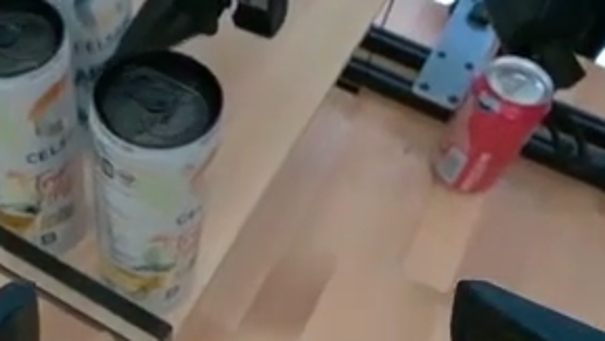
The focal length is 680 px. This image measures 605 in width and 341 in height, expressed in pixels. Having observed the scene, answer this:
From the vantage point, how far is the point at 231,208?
1.425ft

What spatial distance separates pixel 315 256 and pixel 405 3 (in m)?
0.358

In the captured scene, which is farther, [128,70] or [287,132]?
[287,132]

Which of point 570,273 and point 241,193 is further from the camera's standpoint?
point 570,273

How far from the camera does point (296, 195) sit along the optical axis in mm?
633

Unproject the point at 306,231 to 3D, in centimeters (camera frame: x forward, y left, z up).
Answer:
(61.1, -0.1, -5.4)

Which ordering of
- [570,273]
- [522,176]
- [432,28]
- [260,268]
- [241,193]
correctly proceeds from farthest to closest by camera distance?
[432,28], [522,176], [570,273], [260,268], [241,193]

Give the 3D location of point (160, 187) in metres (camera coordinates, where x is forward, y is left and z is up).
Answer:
(0.279, 0.060, -0.007)

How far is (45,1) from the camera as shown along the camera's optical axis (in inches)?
11.54

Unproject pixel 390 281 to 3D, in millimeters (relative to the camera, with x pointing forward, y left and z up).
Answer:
(598, -71, -95)

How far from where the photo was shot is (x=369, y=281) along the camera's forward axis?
1.947 feet

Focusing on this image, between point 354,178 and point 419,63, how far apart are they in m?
0.169

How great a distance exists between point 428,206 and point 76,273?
38.3 cm

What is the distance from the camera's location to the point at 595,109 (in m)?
0.769

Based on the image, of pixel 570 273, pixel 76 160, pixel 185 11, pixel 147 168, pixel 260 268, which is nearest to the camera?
pixel 147 168

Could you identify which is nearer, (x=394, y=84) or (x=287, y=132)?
(x=287, y=132)

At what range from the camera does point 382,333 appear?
0.567 m

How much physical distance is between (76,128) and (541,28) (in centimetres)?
46.1

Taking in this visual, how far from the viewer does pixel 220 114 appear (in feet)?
0.905

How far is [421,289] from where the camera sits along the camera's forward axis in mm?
600

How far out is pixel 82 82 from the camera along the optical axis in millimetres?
341

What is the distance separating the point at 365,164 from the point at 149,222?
393 millimetres

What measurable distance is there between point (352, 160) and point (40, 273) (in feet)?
1.192
